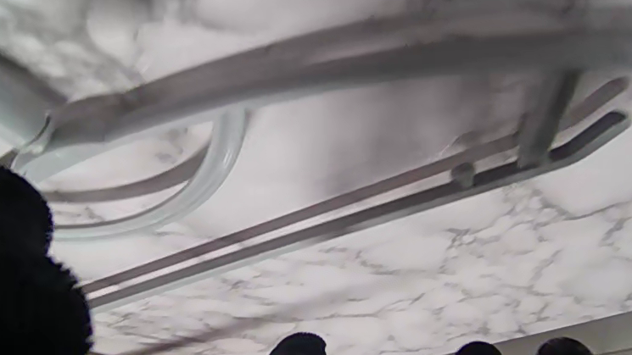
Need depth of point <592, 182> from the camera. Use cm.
22.3 cm.
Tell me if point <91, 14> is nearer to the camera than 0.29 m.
Yes.
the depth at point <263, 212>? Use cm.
21.3 cm.
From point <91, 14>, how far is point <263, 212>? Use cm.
11.1 cm.
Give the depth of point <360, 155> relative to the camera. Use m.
0.187 m.
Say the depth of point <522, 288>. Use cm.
33.7 cm.
